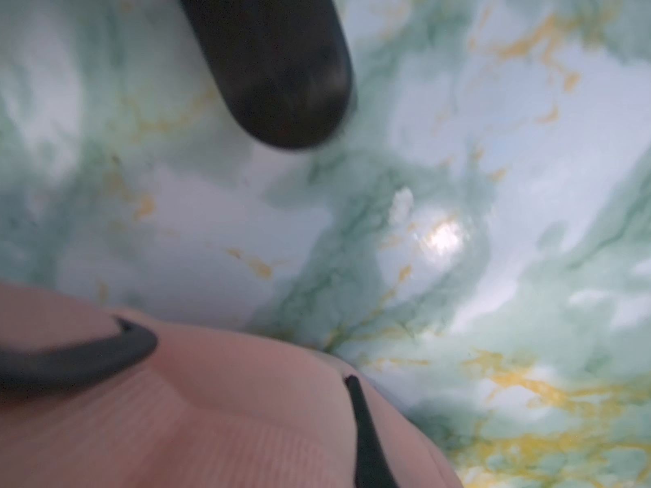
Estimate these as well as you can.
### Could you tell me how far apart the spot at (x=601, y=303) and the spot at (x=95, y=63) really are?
183 millimetres.

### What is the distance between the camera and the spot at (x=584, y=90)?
76 millimetres.

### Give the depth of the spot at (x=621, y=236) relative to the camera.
90 millimetres.

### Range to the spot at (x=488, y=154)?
83 millimetres.

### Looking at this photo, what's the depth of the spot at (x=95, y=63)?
79 millimetres.

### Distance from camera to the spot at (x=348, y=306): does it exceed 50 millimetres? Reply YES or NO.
YES.

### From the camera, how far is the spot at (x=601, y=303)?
99 millimetres.

